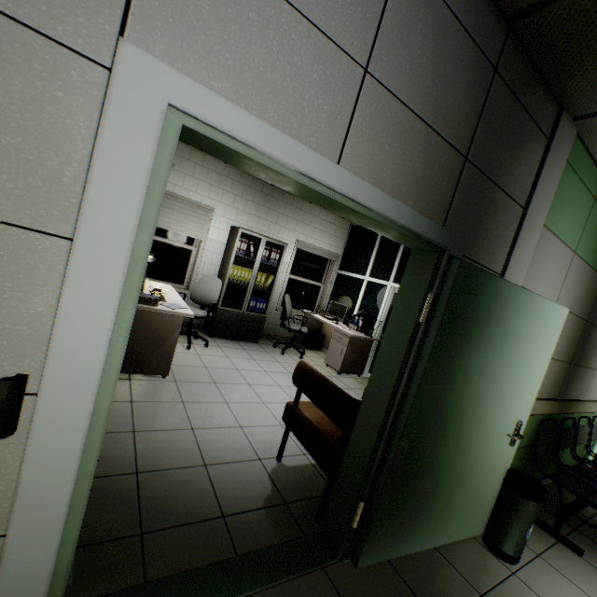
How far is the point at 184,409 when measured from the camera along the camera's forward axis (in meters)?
3.12

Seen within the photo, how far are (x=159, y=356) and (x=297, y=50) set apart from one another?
3395mm

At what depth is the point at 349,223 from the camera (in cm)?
758

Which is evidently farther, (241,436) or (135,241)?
(241,436)

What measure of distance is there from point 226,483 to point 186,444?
54 cm

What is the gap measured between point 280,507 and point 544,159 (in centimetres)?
312

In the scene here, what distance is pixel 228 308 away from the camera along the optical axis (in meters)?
5.87

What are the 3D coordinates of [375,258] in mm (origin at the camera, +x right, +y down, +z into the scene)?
(1723, -888, 6684)

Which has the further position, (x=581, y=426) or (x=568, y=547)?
(x=581, y=426)

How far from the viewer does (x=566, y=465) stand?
2.87 meters

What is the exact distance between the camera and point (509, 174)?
194cm

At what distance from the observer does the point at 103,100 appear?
844 millimetres

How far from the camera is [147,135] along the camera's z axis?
896 mm

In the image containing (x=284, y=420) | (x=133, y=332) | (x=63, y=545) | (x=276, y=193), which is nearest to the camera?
(x=63, y=545)

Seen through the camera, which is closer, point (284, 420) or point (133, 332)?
point (284, 420)

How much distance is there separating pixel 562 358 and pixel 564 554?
1.78 metres

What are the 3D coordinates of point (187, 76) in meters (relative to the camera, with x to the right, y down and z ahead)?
(-0.34, -0.68, 0.91)

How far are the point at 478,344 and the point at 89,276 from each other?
213cm

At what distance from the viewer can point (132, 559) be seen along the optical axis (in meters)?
1.60

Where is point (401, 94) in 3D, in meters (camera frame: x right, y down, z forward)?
(0.47, -0.93, 1.36)

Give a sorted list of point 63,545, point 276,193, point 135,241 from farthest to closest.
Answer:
point 276,193, point 63,545, point 135,241

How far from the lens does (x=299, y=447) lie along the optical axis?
3072mm

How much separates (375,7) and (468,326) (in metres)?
1.69
